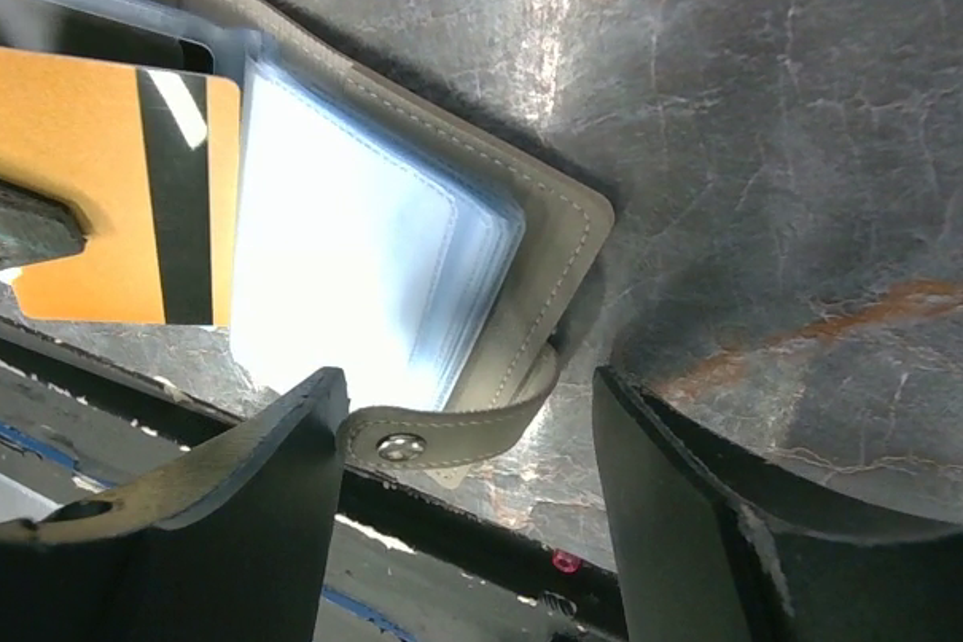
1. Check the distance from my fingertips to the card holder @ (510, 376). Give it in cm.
1.3 centimeters.
